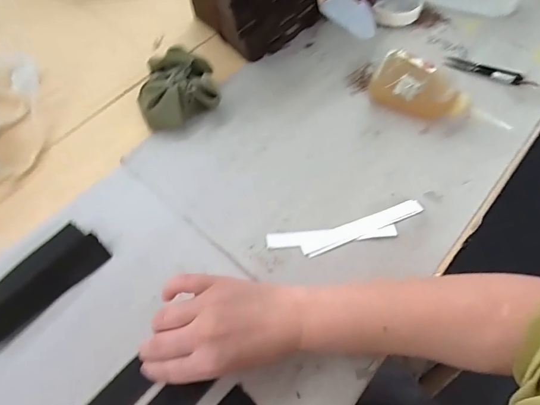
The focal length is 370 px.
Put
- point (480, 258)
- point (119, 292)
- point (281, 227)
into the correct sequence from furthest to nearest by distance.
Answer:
point (480, 258) > point (281, 227) > point (119, 292)

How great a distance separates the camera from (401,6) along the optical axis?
2.021 feet

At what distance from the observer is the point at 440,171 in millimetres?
455

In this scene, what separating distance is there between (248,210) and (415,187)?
0.655 ft

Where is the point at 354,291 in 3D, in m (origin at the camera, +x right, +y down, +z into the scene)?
(0.069, 0.073, 0.307)

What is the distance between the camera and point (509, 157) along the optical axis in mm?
456

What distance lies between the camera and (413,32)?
582 mm

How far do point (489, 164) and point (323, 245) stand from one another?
0.227 metres

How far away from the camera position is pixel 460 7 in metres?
0.616

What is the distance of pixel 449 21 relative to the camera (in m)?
0.591

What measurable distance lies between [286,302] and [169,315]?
9.5 cm

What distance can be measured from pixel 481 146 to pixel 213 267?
0.354m

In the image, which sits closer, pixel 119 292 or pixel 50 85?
pixel 119 292

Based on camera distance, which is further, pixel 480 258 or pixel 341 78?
pixel 480 258

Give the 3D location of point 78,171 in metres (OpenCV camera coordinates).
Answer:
(-0.232, -0.037, 0.445)

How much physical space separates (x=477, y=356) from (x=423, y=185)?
0.213 meters

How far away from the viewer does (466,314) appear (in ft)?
0.957

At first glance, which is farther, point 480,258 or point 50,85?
point 480,258

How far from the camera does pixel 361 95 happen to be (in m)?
0.520

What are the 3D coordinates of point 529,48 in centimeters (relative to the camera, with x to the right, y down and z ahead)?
(39.1, -23.2, 57.3)

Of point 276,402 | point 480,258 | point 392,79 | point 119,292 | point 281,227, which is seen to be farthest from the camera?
point 480,258

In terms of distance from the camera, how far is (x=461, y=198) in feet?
1.427

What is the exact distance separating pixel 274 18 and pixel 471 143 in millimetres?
316
